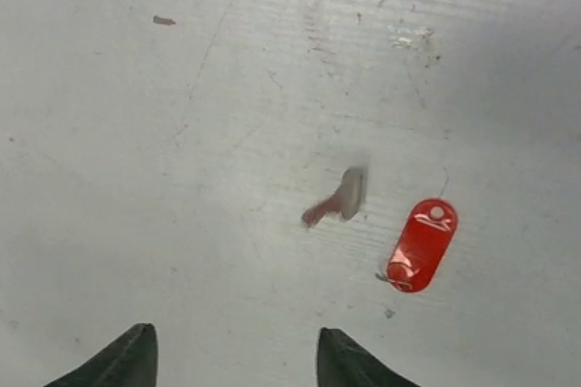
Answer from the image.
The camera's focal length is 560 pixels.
* **lateral move to align with the red tag:** Right 9.0 cm
* **the red tag ahead of fingertips along the approach axis:** 10.3 cm
